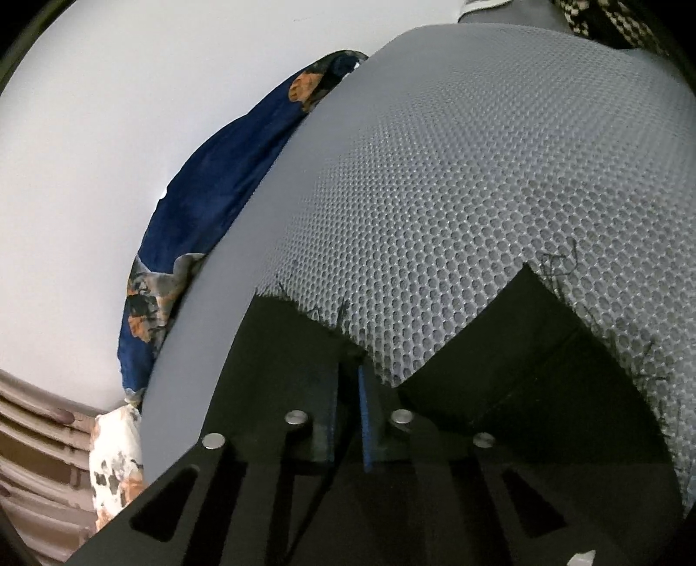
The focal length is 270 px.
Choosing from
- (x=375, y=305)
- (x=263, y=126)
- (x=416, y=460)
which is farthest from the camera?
(x=263, y=126)

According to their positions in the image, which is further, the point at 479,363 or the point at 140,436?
the point at 140,436

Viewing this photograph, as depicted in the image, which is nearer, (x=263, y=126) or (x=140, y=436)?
(x=263, y=126)

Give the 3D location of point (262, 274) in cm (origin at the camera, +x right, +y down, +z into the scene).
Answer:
(-7.4, -1.8, 22.7)

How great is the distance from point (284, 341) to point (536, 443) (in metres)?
0.146

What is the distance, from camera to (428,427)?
0.232 feet

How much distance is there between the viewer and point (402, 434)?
0.070 metres

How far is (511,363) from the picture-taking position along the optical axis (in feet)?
0.260

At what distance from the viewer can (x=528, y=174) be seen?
93mm

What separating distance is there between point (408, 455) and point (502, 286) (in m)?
0.070

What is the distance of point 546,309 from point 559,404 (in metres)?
0.034

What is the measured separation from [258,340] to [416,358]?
0.381ft

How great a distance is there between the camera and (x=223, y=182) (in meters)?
0.326

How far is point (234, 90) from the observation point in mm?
299

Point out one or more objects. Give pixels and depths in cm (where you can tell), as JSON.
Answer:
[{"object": "white wall", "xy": [108, 130]}, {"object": "navy blue floral blanket", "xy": [208, 217], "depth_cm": 34.2}]

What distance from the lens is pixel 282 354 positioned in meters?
0.160

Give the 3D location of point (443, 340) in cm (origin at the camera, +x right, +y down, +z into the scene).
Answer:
(3.9, 1.8, 10.2)

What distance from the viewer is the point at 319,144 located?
0.246 m
